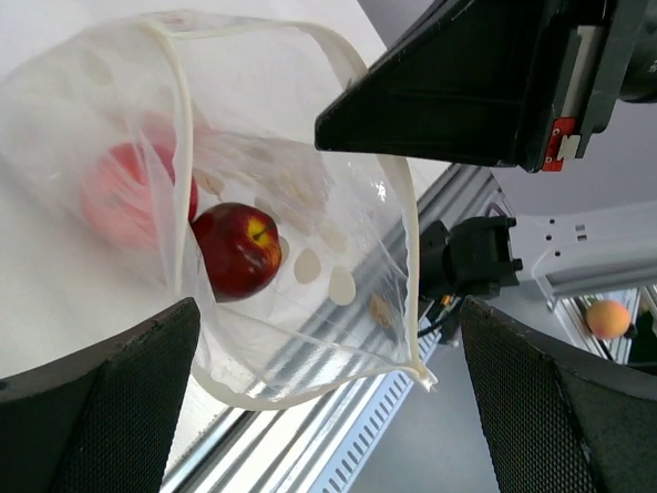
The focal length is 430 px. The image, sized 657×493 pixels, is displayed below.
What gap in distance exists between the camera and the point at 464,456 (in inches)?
21.28

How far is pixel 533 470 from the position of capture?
9.5cm

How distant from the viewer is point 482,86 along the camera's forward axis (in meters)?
0.158

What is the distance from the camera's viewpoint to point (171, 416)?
12.4cm

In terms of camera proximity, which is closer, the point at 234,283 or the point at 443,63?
the point at 443,63

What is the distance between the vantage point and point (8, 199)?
32.0cm

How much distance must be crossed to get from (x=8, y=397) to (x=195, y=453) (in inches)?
12.81

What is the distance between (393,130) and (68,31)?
0.361 metres

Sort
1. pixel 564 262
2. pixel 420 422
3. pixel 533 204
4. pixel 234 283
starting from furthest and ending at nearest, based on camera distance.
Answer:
1. pixel 533 204
2. pixel 420 422
3. pixel 564 262
4. pixel 234 283

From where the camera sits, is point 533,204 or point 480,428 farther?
point 533,204

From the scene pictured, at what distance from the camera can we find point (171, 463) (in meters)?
0.339

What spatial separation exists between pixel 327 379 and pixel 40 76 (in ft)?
1.216

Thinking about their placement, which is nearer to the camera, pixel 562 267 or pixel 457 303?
pixel 562 267

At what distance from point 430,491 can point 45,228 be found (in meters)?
0.477

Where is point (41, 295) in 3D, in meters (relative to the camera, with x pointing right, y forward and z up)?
(-0.213, 0.317, -0.036)

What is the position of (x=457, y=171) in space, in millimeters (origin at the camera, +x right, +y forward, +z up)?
(211, 710, 125)

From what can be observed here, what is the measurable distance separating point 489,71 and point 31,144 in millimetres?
342

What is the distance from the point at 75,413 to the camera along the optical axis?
0.257ft

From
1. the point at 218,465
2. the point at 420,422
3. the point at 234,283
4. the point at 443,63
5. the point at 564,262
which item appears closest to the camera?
the point at 443,63

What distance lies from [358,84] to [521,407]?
12.4cm

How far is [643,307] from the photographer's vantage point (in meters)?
1.144

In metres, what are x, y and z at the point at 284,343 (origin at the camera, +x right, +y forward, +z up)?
(-0.045, 0.428, -0.096)

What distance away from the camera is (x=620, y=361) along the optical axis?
905mm
